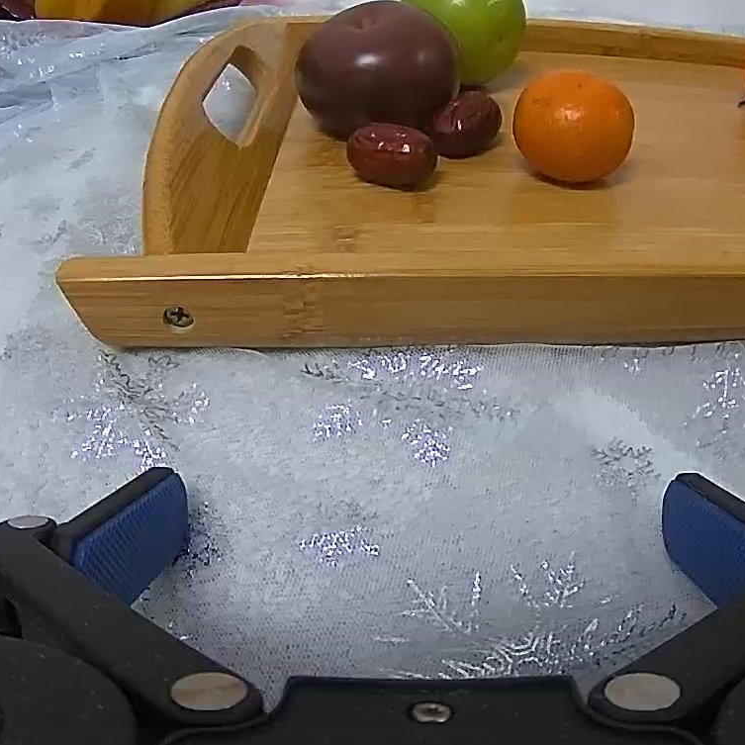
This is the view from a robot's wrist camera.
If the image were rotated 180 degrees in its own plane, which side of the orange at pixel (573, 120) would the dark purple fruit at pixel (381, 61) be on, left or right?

Right.

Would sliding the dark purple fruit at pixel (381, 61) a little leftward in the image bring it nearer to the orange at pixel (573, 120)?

No.

